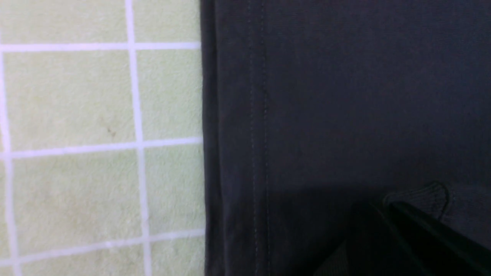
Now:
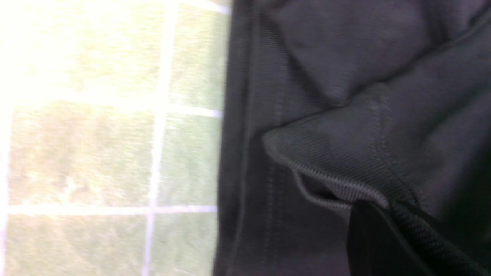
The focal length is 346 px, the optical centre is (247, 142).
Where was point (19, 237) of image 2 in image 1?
out of view
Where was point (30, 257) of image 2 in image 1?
out of view
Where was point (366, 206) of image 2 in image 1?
on the gripper
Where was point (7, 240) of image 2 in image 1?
out of view
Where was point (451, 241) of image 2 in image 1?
on the gripper
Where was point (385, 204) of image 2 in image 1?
on the gripper
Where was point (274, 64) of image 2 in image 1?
out of view
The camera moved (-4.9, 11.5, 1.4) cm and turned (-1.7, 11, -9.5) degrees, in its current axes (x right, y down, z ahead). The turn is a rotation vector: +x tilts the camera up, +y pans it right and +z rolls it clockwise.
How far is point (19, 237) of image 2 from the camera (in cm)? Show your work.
Match in image 1: out of view, so can't triangulate
Estimated depth ~ 11.5 cm
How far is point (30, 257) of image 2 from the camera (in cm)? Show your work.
Match in image 1: out of view, so can't triangulate
Estimated depth ~ 11.7 cm
